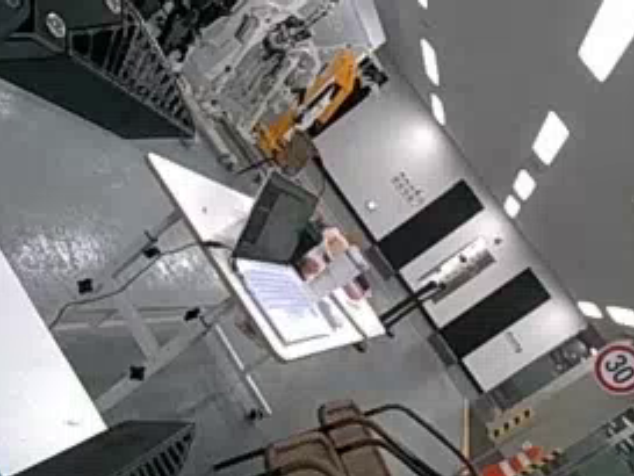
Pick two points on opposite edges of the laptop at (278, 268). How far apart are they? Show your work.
Real size: about 38.6 cm
Edges: (269, 177), (287, 341)
Apparent size = sqrt((287 - 269)^2 + (341 - 177)^2) = 165 px
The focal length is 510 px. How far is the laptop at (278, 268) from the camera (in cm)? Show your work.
Depth = focal length * real size / apparent size = 510 * 38.6 / 165 = 119.3 cm
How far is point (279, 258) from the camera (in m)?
1.445
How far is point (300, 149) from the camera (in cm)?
467.6
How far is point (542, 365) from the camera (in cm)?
983.4
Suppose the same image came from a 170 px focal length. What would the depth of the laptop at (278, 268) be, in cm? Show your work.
Depth = focal length * real size / apparent size = 170 * 38.6 / 165 = 39.8 cm
